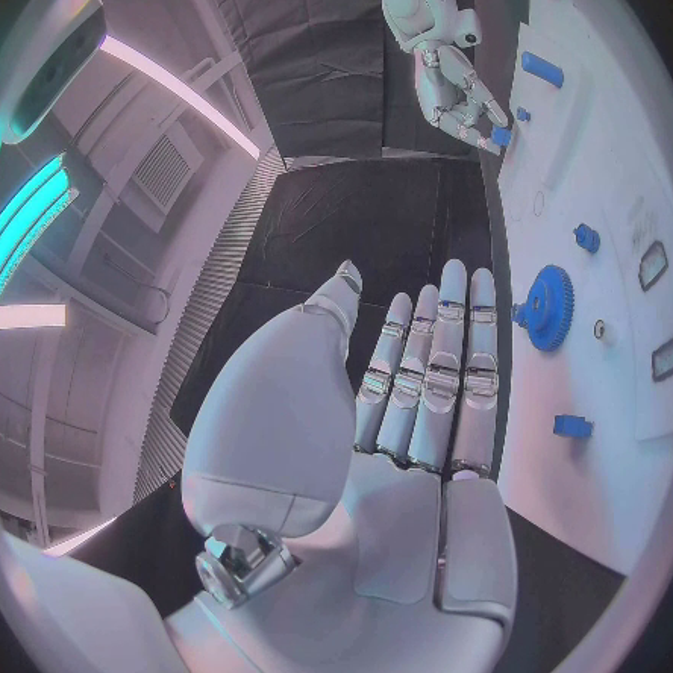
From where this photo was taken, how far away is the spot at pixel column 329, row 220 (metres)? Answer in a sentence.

Measured from the camera, the spot at pixel column 329, row 220 is 0.978 metres away.

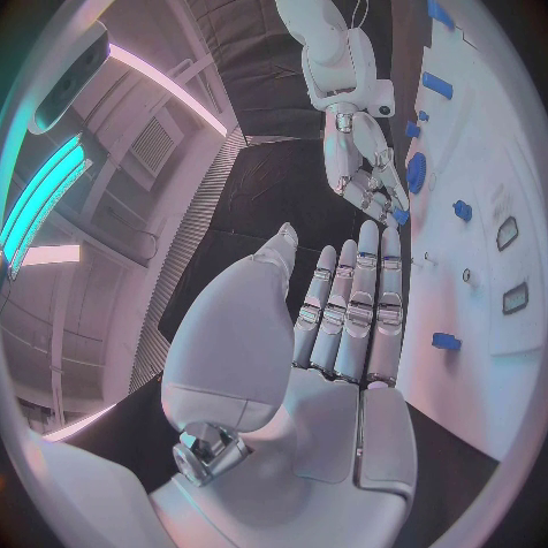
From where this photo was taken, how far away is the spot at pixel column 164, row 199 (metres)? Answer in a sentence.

Measured from the camera, the spot at pixel column 164, row 199 is 1.483 metres away.

